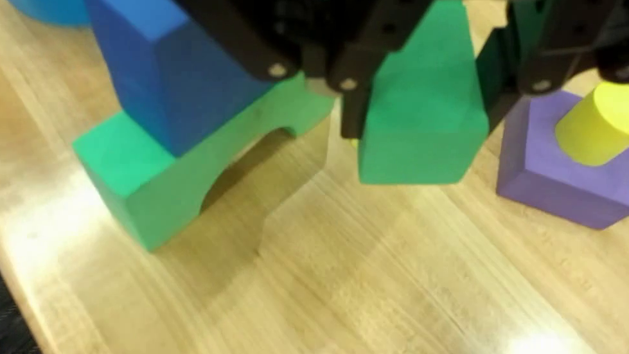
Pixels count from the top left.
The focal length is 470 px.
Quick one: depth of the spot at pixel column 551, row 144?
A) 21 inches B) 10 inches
B

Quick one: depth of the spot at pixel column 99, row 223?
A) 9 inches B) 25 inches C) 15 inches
A

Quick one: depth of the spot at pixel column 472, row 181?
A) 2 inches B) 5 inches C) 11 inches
C

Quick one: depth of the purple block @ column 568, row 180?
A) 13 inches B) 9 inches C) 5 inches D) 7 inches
B

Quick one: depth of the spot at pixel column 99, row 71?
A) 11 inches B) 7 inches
A

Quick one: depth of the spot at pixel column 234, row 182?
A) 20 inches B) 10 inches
B

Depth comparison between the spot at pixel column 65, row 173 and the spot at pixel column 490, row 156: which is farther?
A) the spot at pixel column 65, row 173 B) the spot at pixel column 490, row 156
B

